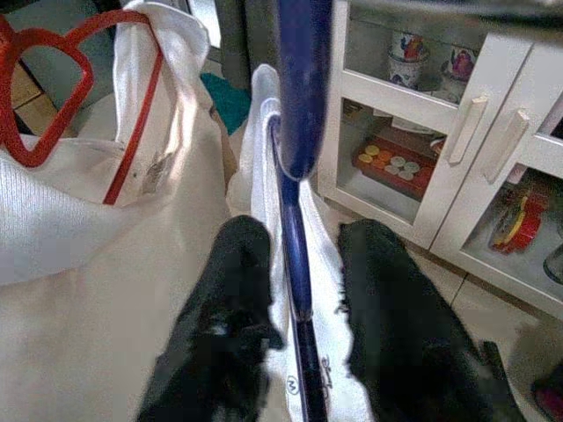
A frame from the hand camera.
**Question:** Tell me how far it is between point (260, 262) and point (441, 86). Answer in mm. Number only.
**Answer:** 742

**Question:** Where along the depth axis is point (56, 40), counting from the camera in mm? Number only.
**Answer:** 165

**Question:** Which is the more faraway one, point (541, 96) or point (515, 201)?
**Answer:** point (515, 201)

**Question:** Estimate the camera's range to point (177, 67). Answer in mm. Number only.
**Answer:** 257

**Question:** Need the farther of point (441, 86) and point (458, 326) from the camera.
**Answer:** point (441, 86)

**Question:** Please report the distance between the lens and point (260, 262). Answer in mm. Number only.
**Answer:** 82

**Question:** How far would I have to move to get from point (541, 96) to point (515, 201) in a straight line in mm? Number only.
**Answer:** 319

